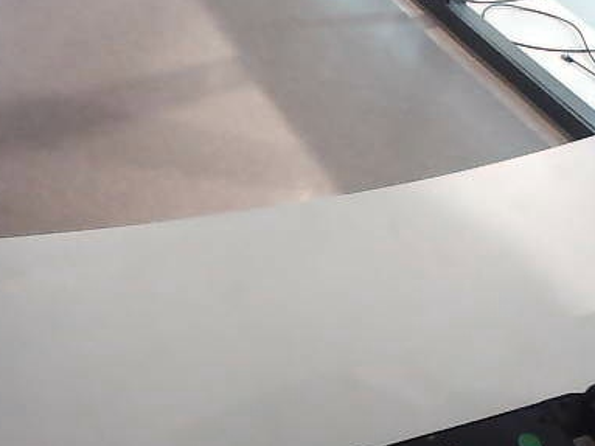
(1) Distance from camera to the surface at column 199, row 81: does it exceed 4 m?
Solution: no
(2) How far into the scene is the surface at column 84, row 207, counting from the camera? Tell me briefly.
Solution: About 1.413 m from the camera.
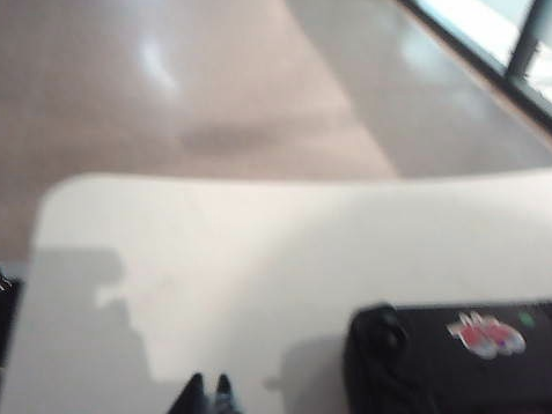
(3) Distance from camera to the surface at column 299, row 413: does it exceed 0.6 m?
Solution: no
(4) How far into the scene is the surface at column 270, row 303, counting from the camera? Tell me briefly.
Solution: About 0.411 m from the camera.
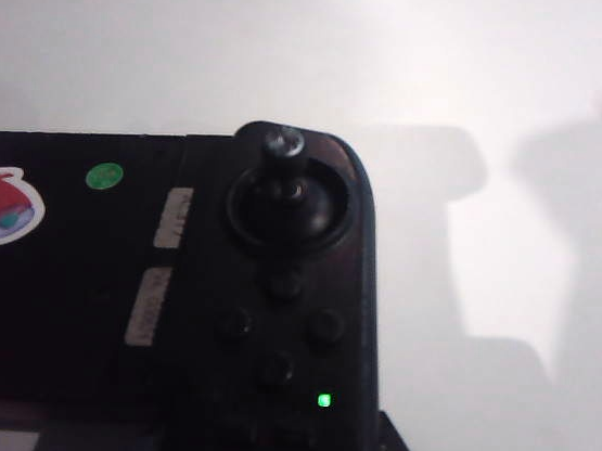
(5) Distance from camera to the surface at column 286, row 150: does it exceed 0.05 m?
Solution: yes
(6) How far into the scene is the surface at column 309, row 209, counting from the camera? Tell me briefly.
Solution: About 0.104 m from the camera.
